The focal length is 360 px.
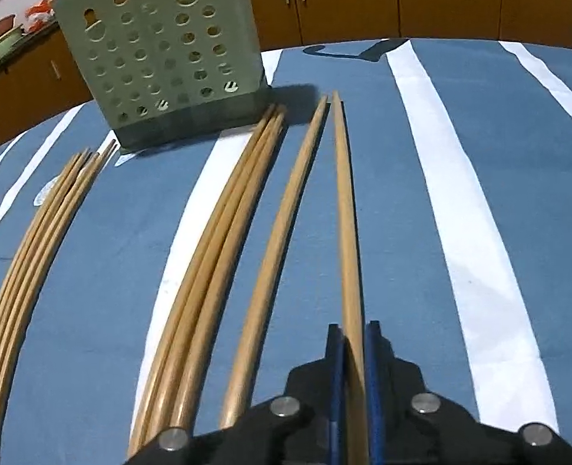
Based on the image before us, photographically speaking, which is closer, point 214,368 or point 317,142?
point 214,368

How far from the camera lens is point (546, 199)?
0.498ft

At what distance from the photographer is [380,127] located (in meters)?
0.221

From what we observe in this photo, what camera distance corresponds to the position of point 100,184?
255mm

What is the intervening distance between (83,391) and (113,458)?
3.8 centimetres

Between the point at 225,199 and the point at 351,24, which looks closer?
the point at 225,199

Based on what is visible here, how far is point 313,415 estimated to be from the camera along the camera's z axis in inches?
3.03

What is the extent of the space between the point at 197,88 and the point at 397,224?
0.557ft

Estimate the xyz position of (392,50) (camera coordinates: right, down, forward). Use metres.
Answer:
(0.096, -0.180, 0.311)

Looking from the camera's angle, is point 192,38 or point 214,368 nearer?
point 214,368

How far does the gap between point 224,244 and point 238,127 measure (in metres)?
0.120

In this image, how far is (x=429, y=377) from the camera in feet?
0.370

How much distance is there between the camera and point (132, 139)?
0.270 metres

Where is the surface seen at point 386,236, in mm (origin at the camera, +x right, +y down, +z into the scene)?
(45, 2, 160)

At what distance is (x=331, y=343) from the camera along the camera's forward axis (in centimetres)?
10.7

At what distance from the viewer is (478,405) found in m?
0.100

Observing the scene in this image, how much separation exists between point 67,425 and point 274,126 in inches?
8.31

